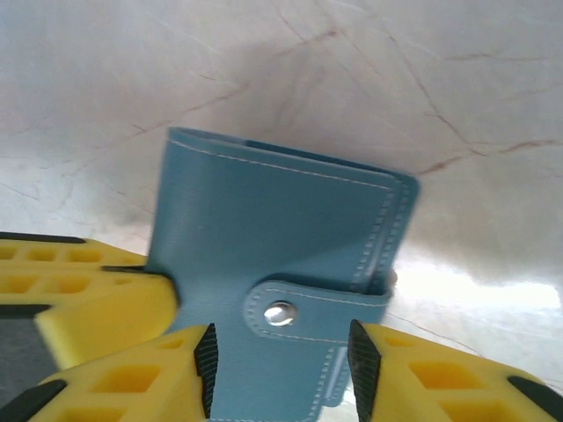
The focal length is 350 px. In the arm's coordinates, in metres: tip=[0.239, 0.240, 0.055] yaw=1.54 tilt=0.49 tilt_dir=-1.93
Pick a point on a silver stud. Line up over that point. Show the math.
Silver stud: pixel (280, 313)
Going straight down, the gripper lands at: (313, 302)
Gap right in the image ≈ -0.010 m
Gap up in the image ≈ -0.004 m
Image right, in the arm's axes = (cos(yaw), sin(yaw)) = (cos(1.54), sin(1.54)) = (0.031, 1.000)
Image up, in the arm's axes = (-sin(yaw), cos(yaw)) = (-1.000, 0.031)
Move = gap right · image right + gap up · image up = -0.010 · (0.031, 1.000) + (-0.004) · (-1.000, 0.031) = (0.004, -0.010) m
Target = tip + move = (0.239, 0.240) + (0.004, -0.010) = (0.243, 0.230) m
Length of the move = √(0.004² + (-0.010)²) = 0.011 m
Already lined up (within 0.02 m)? 0.011 < 0.02, so yes
